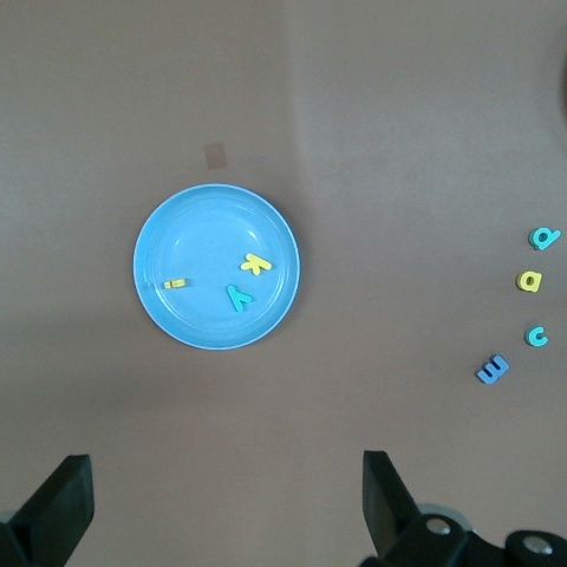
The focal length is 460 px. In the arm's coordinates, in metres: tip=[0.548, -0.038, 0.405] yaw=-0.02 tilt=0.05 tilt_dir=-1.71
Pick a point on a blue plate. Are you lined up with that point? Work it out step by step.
Blue plate: at (209, 300)
Spot straight below the gripper: (252, 294)
Error right in the image ≈ -0.054 m
Error up in the image ≈ -0.007 m
Image right, in the arm's axes = (cos(yaw), sin(yaw)) = (cos(-0.02), sin(-0.02)) = (1.000, -0.020)
Image up, in the arm's axes = (-sin(yaw), cos(yaw)) = (0.020, 1.000)
Move = error right × image right + error up × image up = -0.054 × (1.000, -0.020) + (-0.007) × (0.020, 1.000) = (-0.054, -0.006) m
Target = tip + move = (0.548, -0.038) + (-0.054, -0.006) = (0.494, -0.044) m
Distance to move = √((-0.054)² + (-0.006)²) = 0.054 m
Lined up (within 0.02 m)? 0.054 ≥ 0.02, so no
